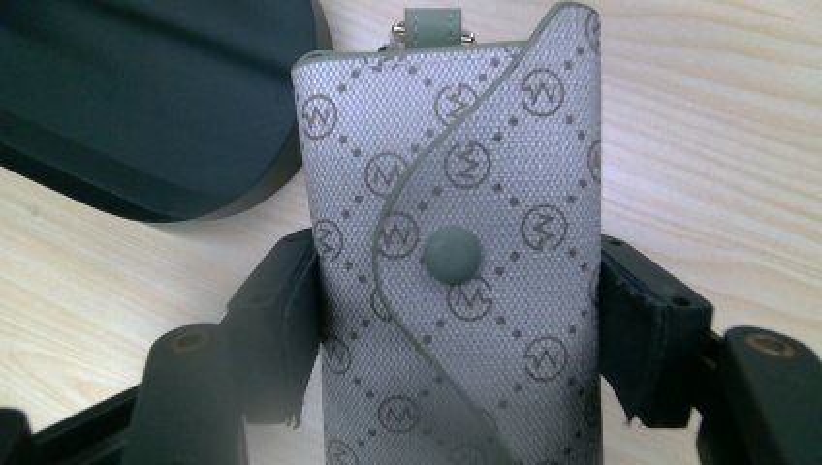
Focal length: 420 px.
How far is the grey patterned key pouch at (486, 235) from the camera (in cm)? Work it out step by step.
Physical span ≈ 5.3 cm
Opposite edges: (316, 242), (599, 232)
Span in the image = √((599 − 316)² + (242 − 232)²) = 283 px
Depth = focal length × physical span ÷ span in the image = 420 × 5.3 ÷ 283 = 7.9 cm
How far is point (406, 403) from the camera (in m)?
0.081
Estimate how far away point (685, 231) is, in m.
0.195
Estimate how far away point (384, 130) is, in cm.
7.5
